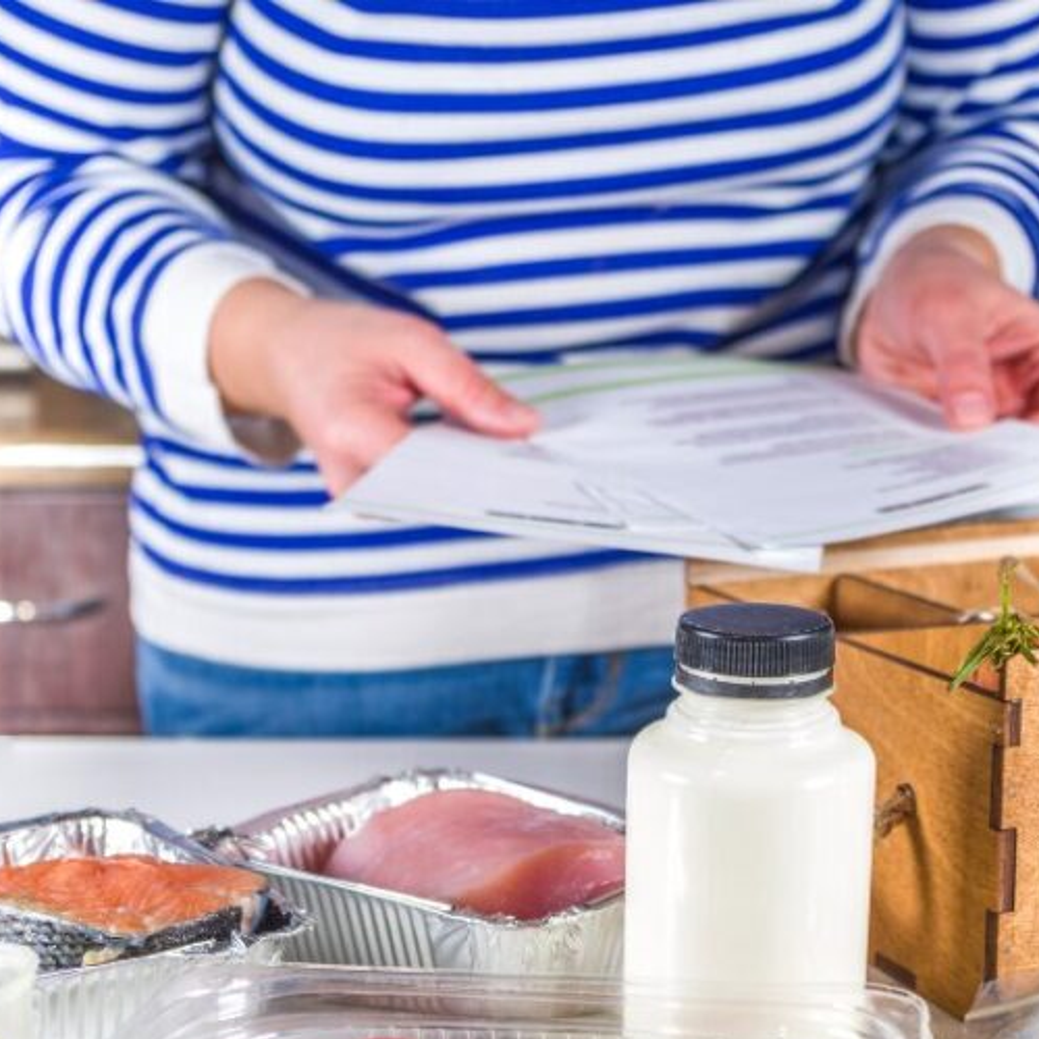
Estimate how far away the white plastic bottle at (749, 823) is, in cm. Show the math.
Endpoints: (754, 602), (747, 993)
True size ≈ 13.5 cm
Size in pixels = √((754 − 747)² + (993 − 602)²) = 391 px
Focal length ≈ 2050 px
Distance = focal length × true size ÷ size in pixels = 2050 × 13.5 ÷ 391 = 70.8 cm
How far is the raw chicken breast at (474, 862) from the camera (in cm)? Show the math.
Endpoints: (363, 822), (623, 888)
True size ≈ 11.1 cm
Size in pixels = √((623 − 363)² + (888 − 822)²) = 268 px
Distance = focal length × true size ÷ size in pixels = 2050 × 11.1 ÷ 268 = 84.9 cm
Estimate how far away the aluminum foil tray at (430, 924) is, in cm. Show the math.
Endpoints: (206, 835), (618, 967)
True size ≈ 16.8 cm
Size in pixels = √((618 − 206)² + (967 − 835)²) = 433 px
Distance = focal length × true size ÷ size in pixels = 2050 × 16.8 ÷ 433 = 79.5 cm
